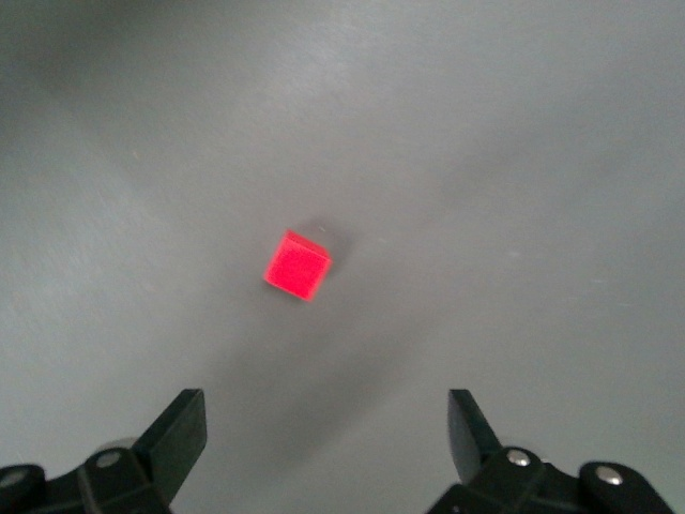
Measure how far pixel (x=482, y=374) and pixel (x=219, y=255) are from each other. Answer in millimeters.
243 millimeters
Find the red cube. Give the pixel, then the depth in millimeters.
(x=295, y=267), 284 millimeters
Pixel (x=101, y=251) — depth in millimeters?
305 millimeters
